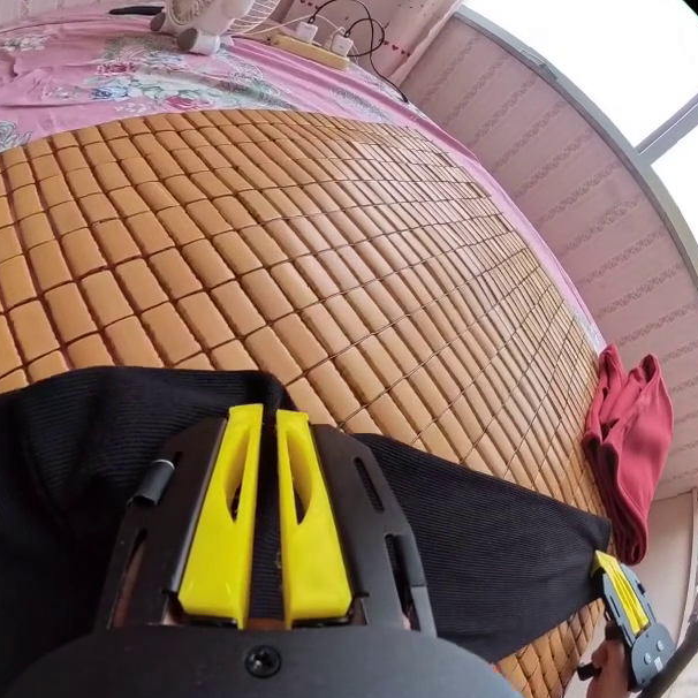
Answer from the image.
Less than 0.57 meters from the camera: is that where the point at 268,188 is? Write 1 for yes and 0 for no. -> 1
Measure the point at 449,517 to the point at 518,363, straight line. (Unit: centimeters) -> About 23 centimeters, straight-line.
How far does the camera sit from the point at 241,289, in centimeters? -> The point at 241,289 sits about 21 centimeters away.
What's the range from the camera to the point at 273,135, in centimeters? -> That's 34 centimeters.
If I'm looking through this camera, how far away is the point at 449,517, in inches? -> Looks like 8 inches.
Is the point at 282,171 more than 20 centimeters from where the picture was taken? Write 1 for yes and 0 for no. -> 1
